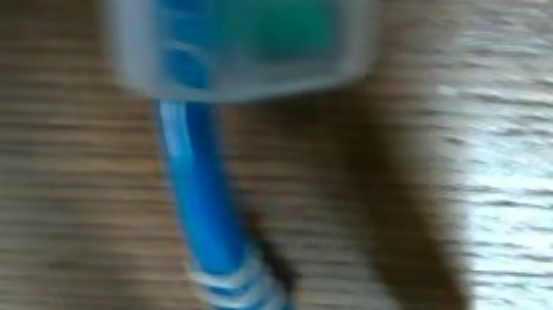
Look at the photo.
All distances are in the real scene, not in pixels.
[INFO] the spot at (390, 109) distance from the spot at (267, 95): 1.5 centimeters
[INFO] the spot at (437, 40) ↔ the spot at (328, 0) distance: 1.5 centimeters
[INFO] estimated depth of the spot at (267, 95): 7.7 centimeters
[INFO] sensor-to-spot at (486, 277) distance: 9.2 centimeters
